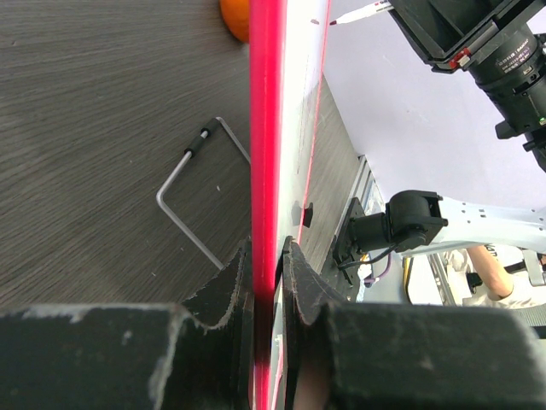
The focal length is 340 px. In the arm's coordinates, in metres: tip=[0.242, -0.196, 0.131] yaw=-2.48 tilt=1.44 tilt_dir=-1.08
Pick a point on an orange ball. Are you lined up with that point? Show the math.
Orange ball: pixel (235, 12)
Spot straight below the gripper: (114, 288)
Gap right in the picture ≈ 0.060 m
Gap up in the picture ≈ 0.341 m
Picture right, in the arm's axes = (cos(yaw), sin(yaw)) = (cos(-2.48), sin(-2.48)) = (-0.789, -0.614)
Picture up, in the arm's axes = (-sin(yaw), cos(yaw)) = (0.614, -0.789)
Move = gap right × picture right + gap up × picture up = 0.060 × (-0.789, -0.614) + 0.341 × (0.614, -0.789) = (0.162, -0.306) m
Target = tip + move = (0.242, -0.196) + (0.162, -0.306) = (0.404, -0.502) m
Length of the move = √(0.162² + (-0.306)²) = 0.346 m
Lined up (within 0.02 m)? 0.346 ≥ 0.02, so no
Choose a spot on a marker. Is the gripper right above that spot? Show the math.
Marker: pixel (359, 14)
Spot straight below the gripper: (114, 288)
Gap right in the picture ≈ 0.096 m
Gap up in the picture ≈ 0.259 m
Picture right, in the arm's axes = (cos(yaw), sin(yaw)) = (cos(-2.48), sin(-2.48)) = (-0.789, -0.614)
Picture up, in the arm's axes = (-sin(yaw), cos(yaw)) = (0.614, -0.789)
Move = gap right × picture right + gap up × picture up = 0.096 × (-0.789, -0.614) + 0.259 × (0.614, -0.789) = (0.083, -0.263) m
Target = tip + move = (0.242, -0.196) + (0.083, -0.263) = (0.325, -0.459) m
Length of the move = √(0.083² + (-0.263)²) = 0.276 m
Lined up (within 0.02 m)? 0.276 ≥ 0.02, so no
